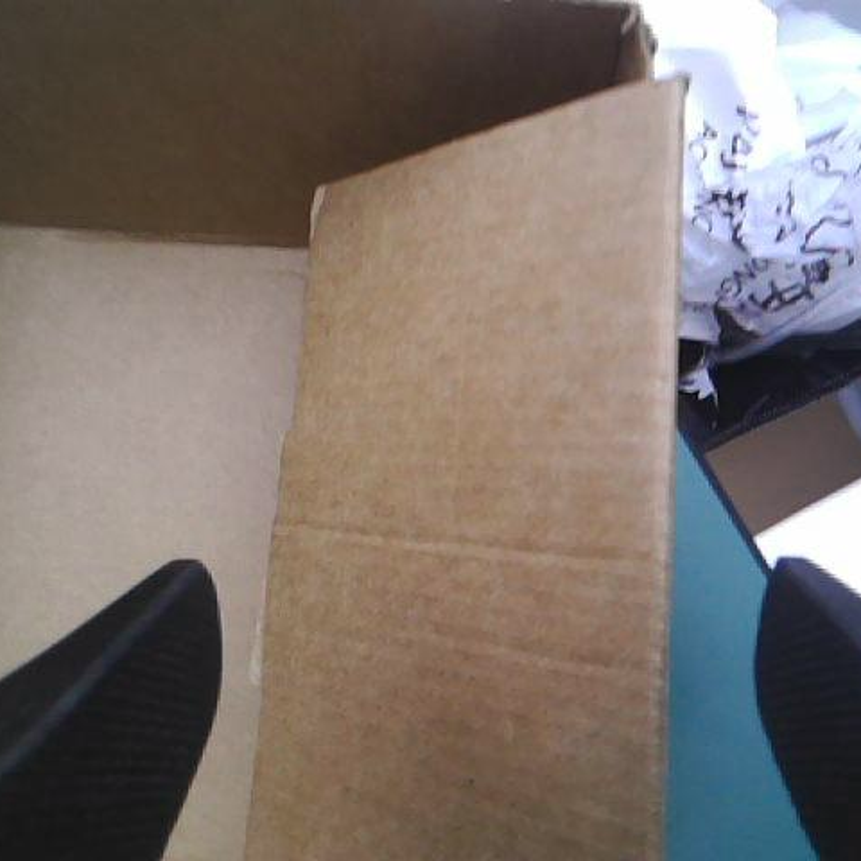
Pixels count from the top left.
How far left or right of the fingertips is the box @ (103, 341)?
left 11.4 cm

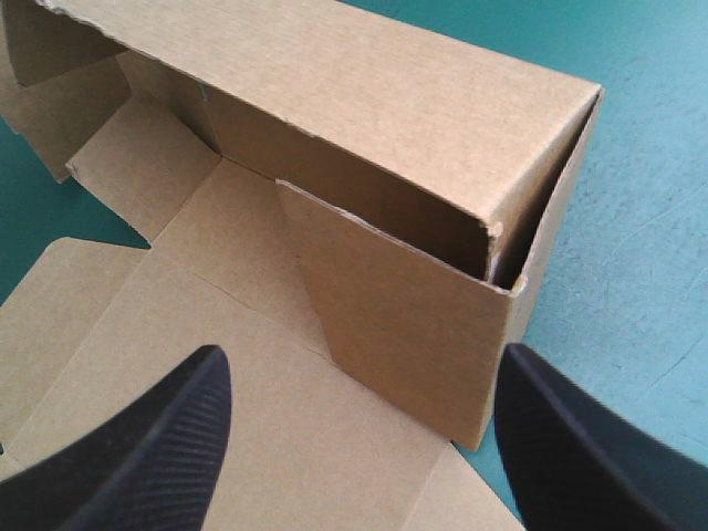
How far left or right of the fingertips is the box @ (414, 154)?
right 1.9 cm

